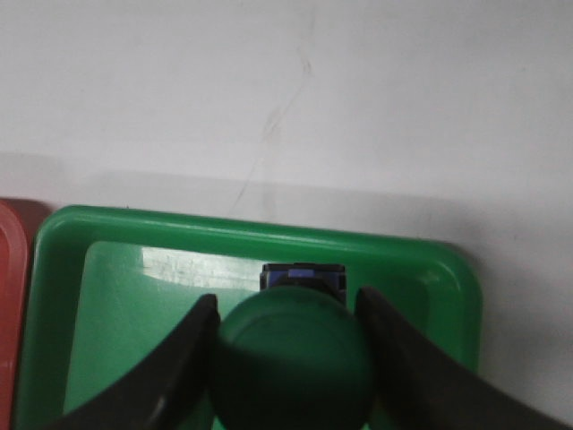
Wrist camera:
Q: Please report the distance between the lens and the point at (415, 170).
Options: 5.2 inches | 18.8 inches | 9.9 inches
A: 9.9 inches
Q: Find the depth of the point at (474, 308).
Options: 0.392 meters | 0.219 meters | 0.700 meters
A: 0.219 meters
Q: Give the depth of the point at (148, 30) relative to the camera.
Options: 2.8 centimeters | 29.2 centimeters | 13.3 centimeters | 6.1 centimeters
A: 29.2 centimeters
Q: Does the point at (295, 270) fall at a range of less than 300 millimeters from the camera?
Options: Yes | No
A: Yes
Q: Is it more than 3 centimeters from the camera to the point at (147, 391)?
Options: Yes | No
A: Yes
